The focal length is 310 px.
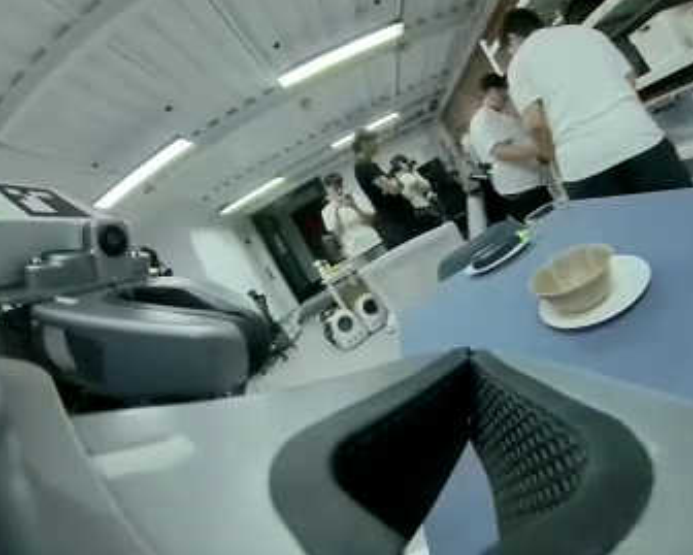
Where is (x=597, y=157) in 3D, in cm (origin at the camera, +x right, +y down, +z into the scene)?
(79.3, -36.5, 72.7)

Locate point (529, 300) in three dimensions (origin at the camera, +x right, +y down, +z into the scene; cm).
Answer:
(26.8, 4.6, 42.2)

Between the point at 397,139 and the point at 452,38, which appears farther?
the point at 397,139

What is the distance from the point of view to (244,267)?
18.238 ft

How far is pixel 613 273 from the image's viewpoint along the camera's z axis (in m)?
0.306

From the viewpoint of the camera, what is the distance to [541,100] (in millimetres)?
833

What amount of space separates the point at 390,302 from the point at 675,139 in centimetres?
157.5

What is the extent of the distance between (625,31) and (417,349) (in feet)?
7.390

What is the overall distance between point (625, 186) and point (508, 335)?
86.8 centimetres

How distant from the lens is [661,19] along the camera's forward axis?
50.5cm

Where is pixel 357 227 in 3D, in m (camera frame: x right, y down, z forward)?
(0.100, -0.479, 3.116)

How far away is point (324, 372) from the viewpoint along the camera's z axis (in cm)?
325.0

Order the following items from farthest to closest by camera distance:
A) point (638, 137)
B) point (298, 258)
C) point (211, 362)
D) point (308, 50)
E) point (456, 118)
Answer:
point (298, 258) → point (456, 118) → point (308, 50) → point (638, 137) → point (211, 362)

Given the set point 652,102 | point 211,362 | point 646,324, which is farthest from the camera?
point 652,102

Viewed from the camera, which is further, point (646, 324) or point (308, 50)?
point (308, 50)

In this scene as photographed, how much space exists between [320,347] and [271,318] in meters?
1.193

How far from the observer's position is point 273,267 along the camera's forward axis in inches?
230.74

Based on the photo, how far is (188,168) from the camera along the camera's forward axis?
393.0 cm

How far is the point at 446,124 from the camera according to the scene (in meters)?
4.336

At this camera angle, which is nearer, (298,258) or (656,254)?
(656,254)

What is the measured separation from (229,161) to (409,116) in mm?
2751

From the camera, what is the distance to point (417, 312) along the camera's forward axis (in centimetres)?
71.3

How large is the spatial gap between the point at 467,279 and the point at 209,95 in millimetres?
3048
